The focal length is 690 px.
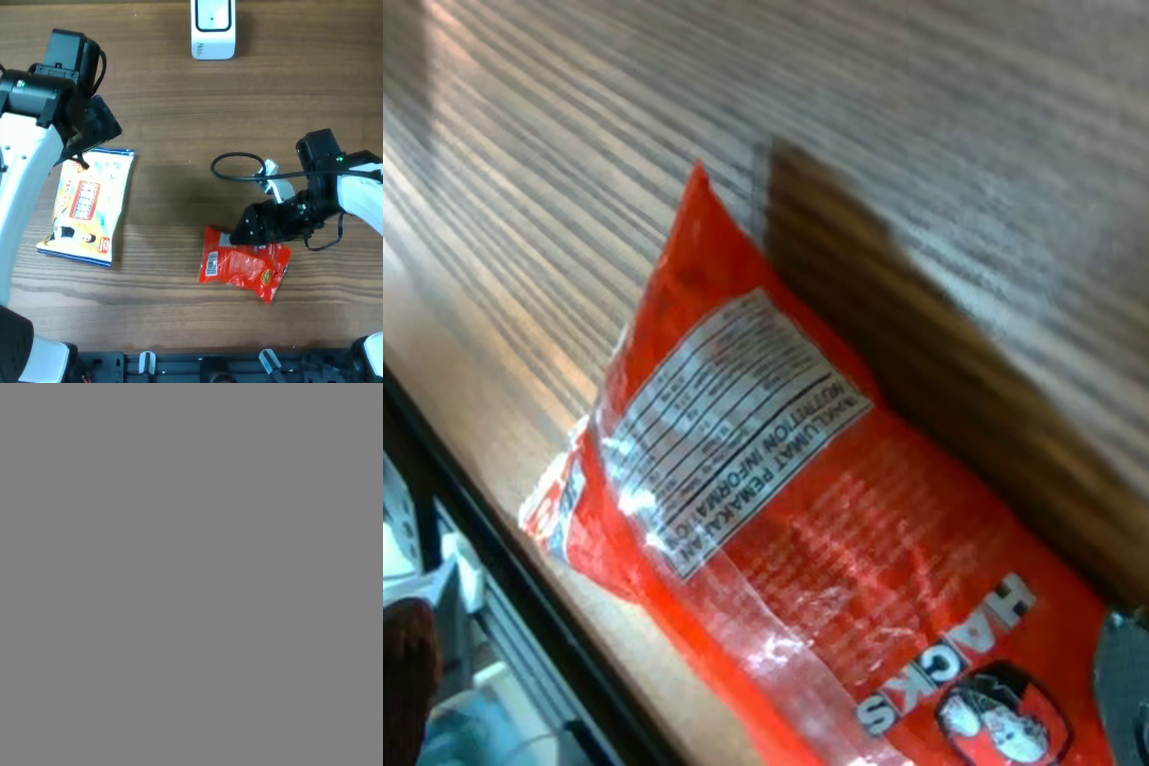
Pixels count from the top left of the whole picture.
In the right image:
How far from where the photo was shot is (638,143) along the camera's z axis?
0.532 ft

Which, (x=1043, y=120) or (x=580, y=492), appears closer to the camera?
(x=1043, y=120)

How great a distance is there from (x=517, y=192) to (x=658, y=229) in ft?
0.24

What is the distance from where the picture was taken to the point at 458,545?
0.32 meters

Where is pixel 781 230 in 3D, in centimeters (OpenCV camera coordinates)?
(0.3, -3.0, 13.8)

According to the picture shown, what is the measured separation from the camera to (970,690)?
0.332 ft

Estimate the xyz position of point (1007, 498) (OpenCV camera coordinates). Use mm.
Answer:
(42, 20, 119)

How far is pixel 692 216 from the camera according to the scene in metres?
0.13

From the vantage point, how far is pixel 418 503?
0.33 metres

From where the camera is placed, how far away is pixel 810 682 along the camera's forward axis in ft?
0.35

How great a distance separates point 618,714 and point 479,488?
13.0 centimetres

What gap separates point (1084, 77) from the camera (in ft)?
0.30

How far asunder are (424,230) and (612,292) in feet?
0.45

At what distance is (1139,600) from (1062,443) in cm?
2.7

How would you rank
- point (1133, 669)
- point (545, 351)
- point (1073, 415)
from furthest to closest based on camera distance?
1. point (545, 351)
2. point (1073, 415)
3. point (1133, 669)

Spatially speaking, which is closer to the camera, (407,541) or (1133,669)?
(1133,669)

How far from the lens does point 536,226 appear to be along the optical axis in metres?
0.21
